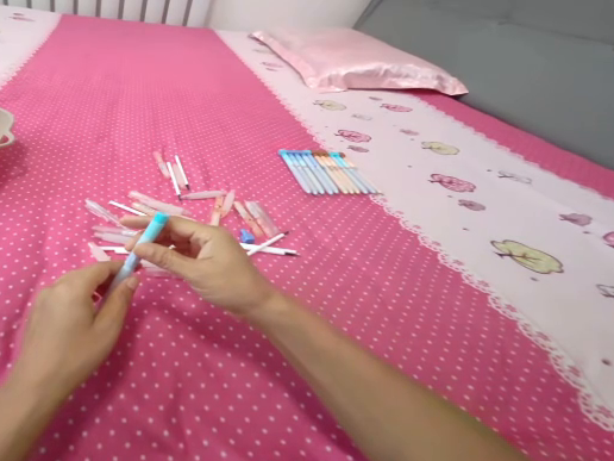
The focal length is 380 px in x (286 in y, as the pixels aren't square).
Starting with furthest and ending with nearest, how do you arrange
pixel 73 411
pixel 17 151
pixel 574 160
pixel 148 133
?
1. pixel 574 160
2. pixel 148 133
3. pixel 17 151
4. pixel 73 411

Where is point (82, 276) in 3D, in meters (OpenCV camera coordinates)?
(-0.156, 0.048, 0.251)

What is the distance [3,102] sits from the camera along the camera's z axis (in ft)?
1.741

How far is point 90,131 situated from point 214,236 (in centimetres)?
45.0

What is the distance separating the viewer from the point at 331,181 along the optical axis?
667 millimetres

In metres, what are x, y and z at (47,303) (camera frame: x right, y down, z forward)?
(-0.170, 0.070, 0.233)

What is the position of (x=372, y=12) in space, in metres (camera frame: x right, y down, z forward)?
(0.327, -1.304, 1.685)

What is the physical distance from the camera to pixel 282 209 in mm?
563

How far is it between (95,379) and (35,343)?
8.9cm

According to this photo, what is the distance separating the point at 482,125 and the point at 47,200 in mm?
1139

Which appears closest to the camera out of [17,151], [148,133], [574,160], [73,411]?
[73,411]

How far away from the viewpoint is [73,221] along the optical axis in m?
0.398

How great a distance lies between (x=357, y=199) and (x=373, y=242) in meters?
0.117

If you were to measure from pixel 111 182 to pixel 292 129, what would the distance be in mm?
460

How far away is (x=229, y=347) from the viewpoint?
362mm

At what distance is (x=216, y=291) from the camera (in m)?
0.282

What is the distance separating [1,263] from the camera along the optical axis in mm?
315

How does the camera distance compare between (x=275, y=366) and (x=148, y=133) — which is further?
(x=148, y=133)

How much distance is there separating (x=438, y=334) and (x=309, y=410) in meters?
0.177

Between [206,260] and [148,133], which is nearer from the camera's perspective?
[206,260]

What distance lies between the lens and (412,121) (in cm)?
106.3

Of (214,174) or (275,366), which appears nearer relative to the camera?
(275,366)

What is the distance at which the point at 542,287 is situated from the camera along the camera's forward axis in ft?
2.034
